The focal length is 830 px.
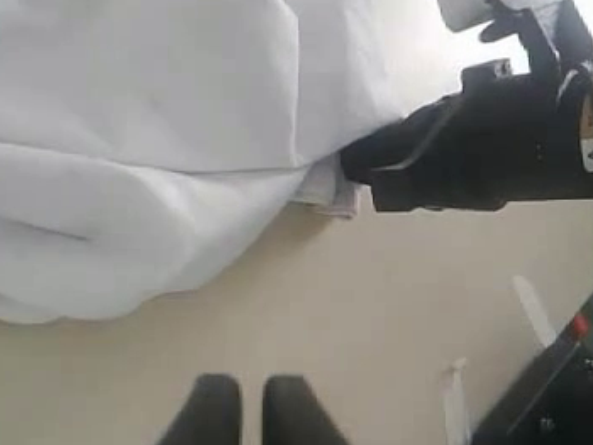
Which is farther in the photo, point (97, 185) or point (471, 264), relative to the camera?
point (471, 264)

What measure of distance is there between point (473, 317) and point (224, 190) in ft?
0.835

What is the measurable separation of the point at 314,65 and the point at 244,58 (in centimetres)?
4.0

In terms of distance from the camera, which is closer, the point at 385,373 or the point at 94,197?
the point at 94,197

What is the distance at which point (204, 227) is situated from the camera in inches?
13.47

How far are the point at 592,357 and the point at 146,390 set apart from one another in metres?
0.348

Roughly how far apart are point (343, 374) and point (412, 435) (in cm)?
6.5

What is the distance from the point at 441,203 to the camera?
39.3 centimetres

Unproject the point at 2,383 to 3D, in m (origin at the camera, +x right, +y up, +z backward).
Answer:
(-0.115, -0.063, -0.324)

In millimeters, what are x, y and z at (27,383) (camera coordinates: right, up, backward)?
(-108, -65, -332)

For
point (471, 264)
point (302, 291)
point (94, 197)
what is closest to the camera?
point (94, 197)

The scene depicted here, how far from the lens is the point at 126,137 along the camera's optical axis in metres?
0.350

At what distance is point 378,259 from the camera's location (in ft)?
1.640

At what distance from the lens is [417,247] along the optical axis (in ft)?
1.734

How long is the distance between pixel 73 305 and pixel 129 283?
2.3 centimetres

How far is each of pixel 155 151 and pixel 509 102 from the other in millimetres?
150

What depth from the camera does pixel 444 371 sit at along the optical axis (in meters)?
0.520

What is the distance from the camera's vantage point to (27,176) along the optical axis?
31.4 centimetres

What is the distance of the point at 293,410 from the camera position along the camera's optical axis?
0.118 metres

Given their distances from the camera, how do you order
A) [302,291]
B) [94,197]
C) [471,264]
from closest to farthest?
[94,197]
[302,291]
[471,264]

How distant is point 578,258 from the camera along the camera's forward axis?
0.666 metres

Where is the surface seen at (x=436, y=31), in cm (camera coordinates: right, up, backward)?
(9.9, 13.5, -60.1)

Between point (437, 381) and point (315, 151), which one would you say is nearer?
point (315, 151)
